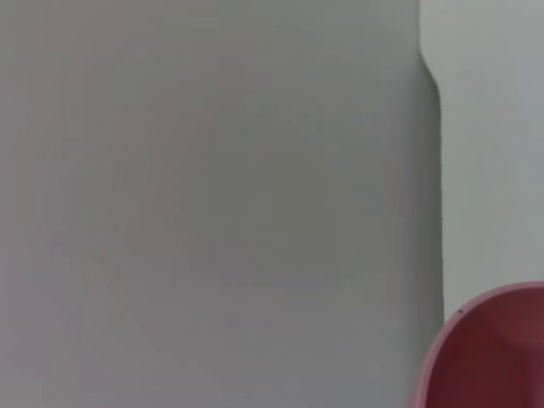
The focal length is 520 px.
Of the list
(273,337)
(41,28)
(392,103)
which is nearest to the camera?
(41,28)

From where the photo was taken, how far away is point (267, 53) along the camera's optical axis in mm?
384

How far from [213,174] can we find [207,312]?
95 mm

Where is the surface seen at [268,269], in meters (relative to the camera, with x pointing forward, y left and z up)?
(0.377, -0.001, -0.047)

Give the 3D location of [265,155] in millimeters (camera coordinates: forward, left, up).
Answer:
(380, 0, 38)

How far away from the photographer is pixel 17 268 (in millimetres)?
310

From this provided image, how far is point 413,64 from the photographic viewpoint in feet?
1.458

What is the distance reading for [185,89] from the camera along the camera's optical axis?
0.355 m

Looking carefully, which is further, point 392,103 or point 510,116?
point 392,103

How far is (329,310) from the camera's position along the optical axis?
0.400 metres

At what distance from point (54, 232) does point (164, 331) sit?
94 mm

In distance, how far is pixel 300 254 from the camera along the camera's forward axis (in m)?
0.390

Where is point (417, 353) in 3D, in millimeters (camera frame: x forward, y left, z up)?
(436, -126, -123)

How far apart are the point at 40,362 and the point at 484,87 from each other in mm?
347

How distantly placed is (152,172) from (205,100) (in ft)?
0.207

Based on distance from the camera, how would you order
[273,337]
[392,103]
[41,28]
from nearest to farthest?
1. [41,28]
2. [273,337]
3. [392,103]

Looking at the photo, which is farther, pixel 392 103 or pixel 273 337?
pixel 392 103

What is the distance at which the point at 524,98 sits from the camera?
1.133ft

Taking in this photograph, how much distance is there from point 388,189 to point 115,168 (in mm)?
220

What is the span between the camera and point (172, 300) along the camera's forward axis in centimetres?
34.5

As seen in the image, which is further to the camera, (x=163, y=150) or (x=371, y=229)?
(x=371, y=229)

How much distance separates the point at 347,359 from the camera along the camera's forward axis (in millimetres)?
405

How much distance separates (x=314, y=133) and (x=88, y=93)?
0.165m
